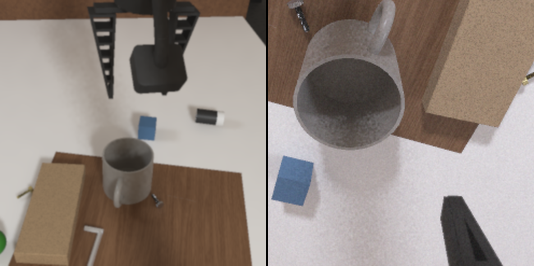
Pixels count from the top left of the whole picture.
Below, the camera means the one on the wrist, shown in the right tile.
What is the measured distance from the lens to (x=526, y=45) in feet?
1.115

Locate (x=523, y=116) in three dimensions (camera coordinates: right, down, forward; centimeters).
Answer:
(13.6, -1.8, 42.0)

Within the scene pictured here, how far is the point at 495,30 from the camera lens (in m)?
0.329

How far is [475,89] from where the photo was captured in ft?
1.187

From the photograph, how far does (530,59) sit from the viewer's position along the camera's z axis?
349 mm

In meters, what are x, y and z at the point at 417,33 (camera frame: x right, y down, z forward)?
(0.015, -0.094, 0.351)

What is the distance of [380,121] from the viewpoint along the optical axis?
13.37 inches

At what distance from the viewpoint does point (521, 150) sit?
44.8 cm

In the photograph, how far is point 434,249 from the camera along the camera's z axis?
54.2cm

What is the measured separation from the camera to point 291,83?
36.8 centimetres

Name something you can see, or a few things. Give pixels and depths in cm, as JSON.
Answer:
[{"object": "cube", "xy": [293, 181], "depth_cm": 39.6}, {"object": "bolt", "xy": [299, 12], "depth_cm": 31.9}, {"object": "box", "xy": [504, 20], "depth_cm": 32.4}, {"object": "mug", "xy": [351, 86], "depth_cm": 37.2}]
